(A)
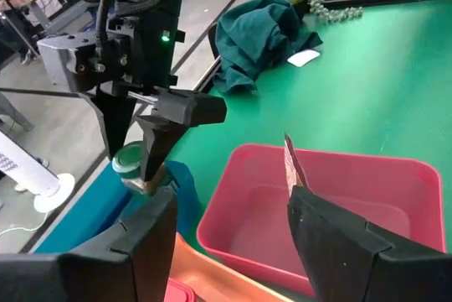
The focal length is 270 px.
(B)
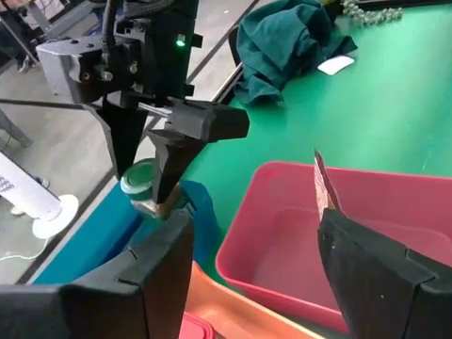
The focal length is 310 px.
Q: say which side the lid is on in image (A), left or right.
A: left
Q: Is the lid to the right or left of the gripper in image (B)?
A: left
